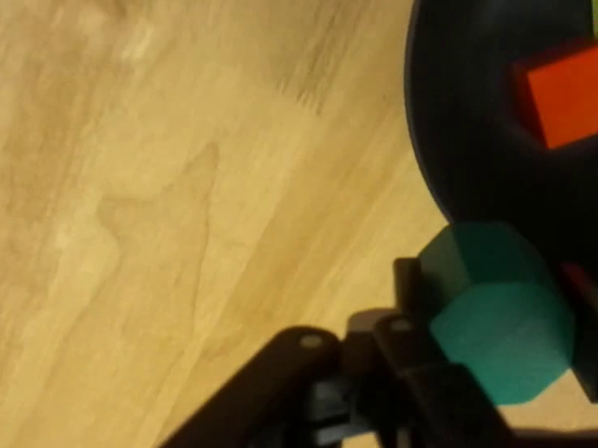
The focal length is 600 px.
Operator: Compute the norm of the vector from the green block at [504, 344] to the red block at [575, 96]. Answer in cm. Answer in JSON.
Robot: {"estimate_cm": 12.7}
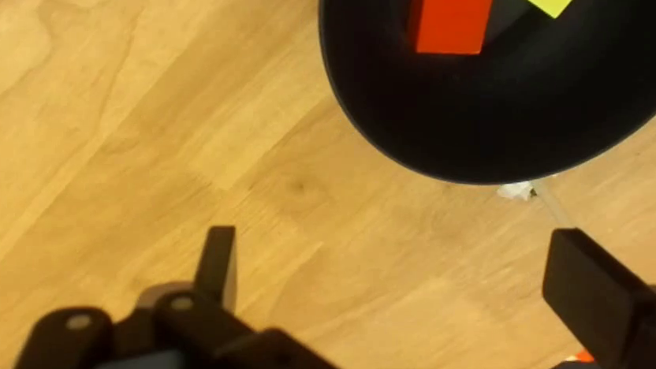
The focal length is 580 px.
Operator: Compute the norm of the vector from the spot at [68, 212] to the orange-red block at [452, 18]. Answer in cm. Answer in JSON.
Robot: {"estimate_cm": 26.0}
